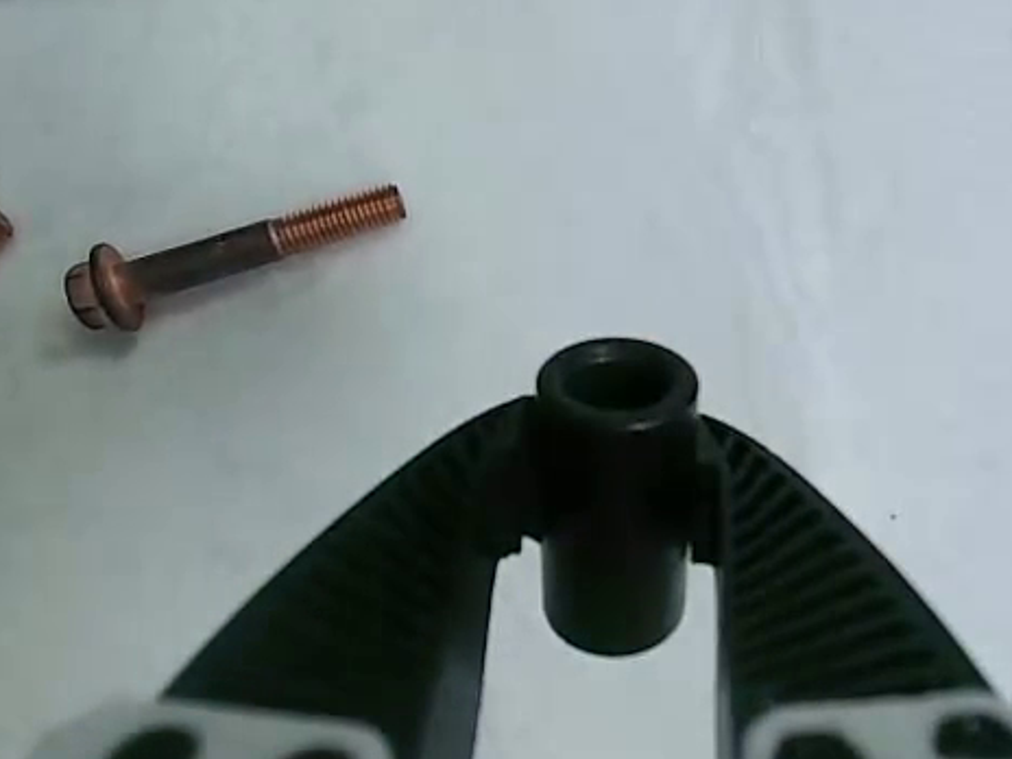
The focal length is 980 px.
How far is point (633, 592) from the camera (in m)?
0.13
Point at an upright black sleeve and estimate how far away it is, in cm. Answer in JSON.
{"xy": [620, 517], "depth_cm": 12.3}
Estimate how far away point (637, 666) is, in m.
0.22
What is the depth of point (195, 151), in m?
0.23
